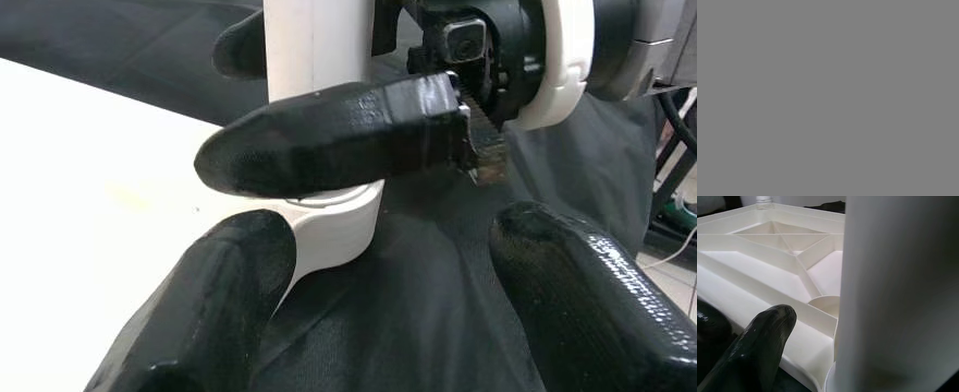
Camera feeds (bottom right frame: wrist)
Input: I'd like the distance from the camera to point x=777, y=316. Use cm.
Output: 7.7
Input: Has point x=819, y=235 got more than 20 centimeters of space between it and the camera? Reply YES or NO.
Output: YES
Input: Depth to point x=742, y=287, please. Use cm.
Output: 18.3
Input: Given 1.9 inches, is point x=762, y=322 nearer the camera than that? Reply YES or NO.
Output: NO
